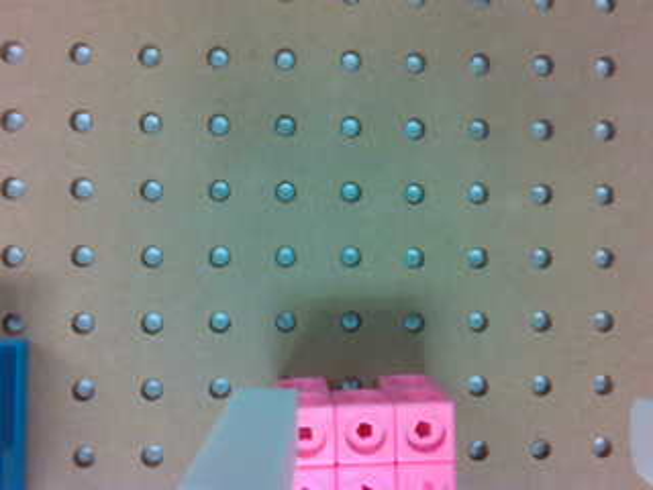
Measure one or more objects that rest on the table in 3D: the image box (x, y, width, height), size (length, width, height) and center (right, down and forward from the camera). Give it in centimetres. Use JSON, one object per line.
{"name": "pink plastic block", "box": [378, 374, 77, 89], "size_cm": [2.1, 1.9, 4.0], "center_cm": [3.1, 6.0, 22.7]}

